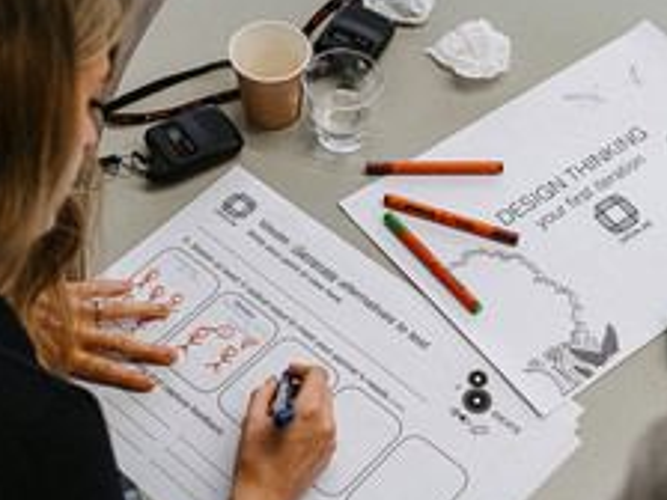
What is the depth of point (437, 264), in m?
1.046
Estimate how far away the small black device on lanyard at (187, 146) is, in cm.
110.4
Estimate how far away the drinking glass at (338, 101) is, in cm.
116.4
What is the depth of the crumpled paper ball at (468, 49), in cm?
119.0
